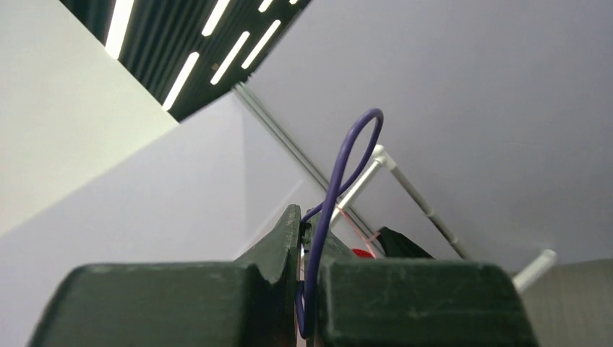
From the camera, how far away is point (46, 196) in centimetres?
67.5

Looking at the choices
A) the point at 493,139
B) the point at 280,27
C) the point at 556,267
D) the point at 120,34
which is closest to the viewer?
the point at 493,139

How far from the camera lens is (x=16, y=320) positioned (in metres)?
0.522

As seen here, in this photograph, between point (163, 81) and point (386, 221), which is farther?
point (163, 81)

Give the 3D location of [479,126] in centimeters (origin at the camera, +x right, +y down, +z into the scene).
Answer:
(41.8, -11.7, 74.9)

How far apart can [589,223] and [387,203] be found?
500 millimetres

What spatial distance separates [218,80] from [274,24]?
113.8 cm

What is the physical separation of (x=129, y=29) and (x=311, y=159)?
2228mm

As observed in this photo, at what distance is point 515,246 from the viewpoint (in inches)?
34.50

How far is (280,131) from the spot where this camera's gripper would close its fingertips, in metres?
0.887

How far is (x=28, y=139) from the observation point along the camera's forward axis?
695mm

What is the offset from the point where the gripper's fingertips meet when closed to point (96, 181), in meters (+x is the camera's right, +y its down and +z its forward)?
(-0.454, -0.006, 0.525)

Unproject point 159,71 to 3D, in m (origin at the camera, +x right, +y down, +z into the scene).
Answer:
(-1.548, -1.100, 3.274)

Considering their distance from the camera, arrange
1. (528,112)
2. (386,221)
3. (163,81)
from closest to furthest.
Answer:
1. (528,112)
2. (386,221)
3. (163,81)

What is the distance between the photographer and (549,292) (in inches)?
30.35

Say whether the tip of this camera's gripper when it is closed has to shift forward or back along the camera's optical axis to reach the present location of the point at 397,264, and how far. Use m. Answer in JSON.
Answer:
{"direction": "back", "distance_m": 0.115}

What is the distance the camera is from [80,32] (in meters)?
0.862

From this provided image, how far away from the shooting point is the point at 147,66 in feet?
9.941

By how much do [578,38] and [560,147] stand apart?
0.758ft

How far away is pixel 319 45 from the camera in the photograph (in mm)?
827

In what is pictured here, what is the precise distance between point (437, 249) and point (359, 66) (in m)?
0.630

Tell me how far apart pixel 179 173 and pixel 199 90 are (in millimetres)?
3986

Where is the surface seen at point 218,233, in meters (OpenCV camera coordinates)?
(-0.222, 0.148, 0.791)

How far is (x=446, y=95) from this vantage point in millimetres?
745

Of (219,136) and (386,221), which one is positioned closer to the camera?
(219,136)

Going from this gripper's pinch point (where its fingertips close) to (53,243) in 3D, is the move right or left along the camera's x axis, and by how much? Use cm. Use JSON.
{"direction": "left", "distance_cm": 48.1}

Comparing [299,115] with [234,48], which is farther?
[234,48]
